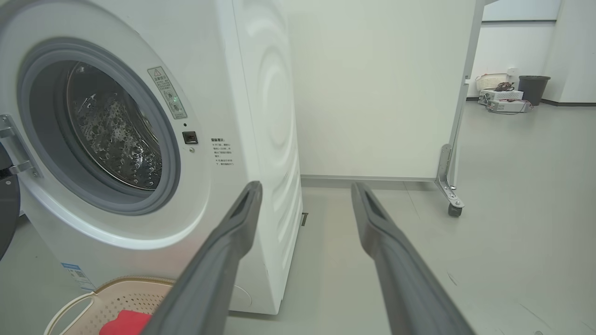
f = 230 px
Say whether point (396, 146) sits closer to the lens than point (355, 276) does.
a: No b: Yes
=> a
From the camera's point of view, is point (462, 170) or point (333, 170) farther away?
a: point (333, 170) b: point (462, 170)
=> b
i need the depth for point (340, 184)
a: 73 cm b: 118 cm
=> b
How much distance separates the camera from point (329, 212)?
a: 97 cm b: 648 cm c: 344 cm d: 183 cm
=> a
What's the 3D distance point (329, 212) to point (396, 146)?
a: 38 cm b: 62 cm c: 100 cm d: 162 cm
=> a
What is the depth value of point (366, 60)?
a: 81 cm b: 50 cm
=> a
